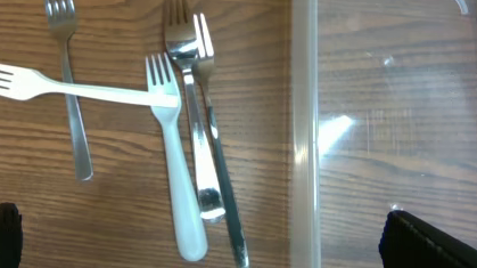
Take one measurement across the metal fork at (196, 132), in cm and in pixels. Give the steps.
Physical span: about 18.7 cm
Endpoints: (174, 0), (211, 222)
Apparent span = sqrt((211 - 174)^2 + (222 - 0)^2) = 225 px
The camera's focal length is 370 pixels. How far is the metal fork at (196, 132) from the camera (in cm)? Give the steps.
Depth = focal length * physical span / apparent span = 370 * 18.7 / 225 = 30.8 cm
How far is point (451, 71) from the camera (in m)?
0.312
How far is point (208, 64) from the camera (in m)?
0.311
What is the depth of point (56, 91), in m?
0.304
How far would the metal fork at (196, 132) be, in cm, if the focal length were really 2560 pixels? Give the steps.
Depth = focal length * physical span / apparent span = 2560 * 18.7 / 225 = 212.8 cm
